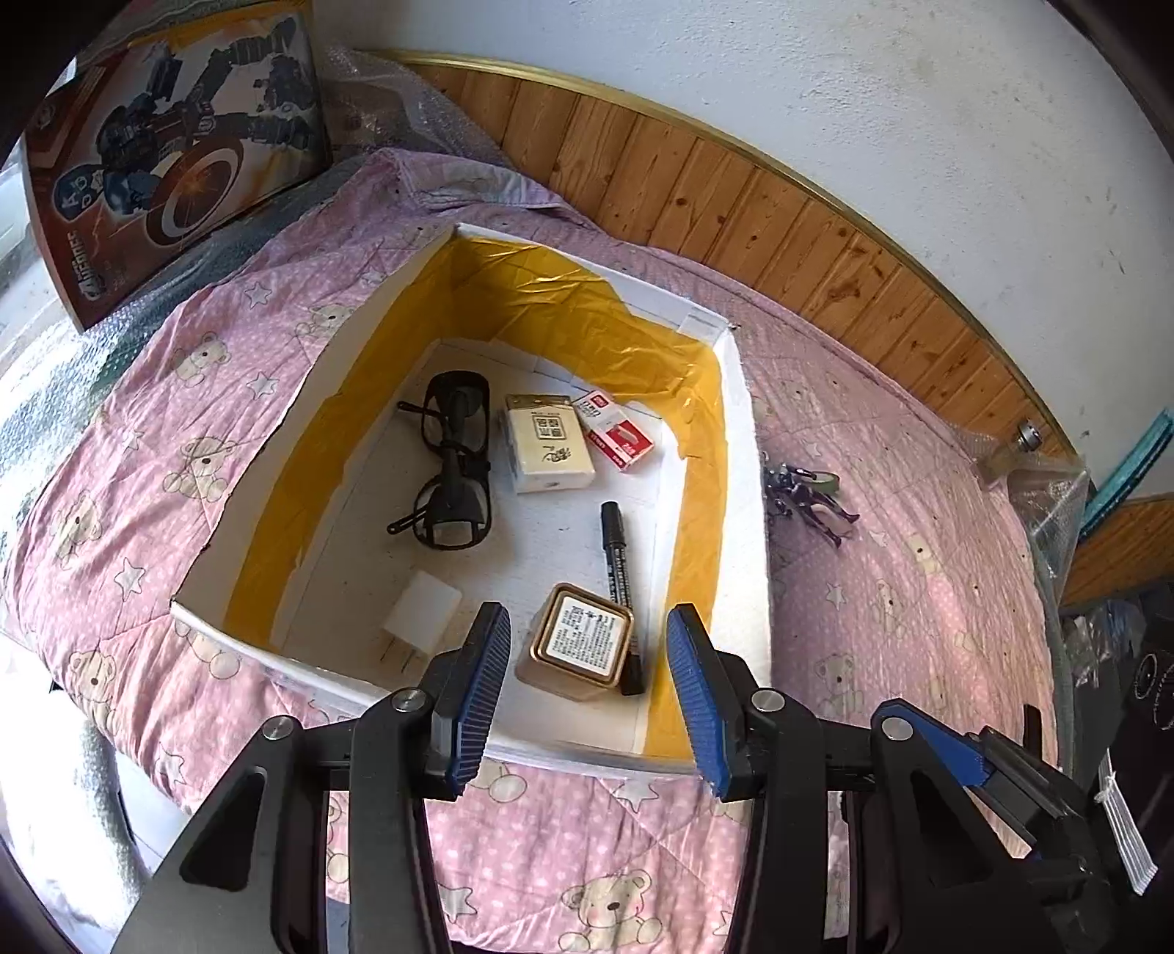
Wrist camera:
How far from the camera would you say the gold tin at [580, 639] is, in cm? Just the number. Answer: 22
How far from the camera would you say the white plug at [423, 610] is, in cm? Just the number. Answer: 23
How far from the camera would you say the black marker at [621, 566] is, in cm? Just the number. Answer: 29
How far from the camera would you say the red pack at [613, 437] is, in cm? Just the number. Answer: 35
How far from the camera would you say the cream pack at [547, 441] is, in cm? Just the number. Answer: 31
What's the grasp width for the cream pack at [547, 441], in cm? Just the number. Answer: 5
